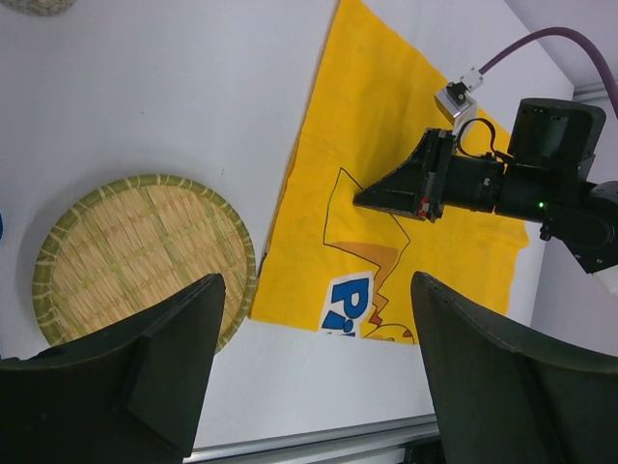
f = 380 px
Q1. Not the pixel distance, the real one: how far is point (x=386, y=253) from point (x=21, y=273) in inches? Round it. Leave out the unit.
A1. 15

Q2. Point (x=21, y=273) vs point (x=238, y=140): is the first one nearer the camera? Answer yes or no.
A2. Yes.

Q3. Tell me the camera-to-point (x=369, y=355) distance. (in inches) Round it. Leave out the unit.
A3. 20

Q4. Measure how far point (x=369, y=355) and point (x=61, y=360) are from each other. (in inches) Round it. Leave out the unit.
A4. 19

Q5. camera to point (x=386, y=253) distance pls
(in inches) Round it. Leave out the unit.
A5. 20

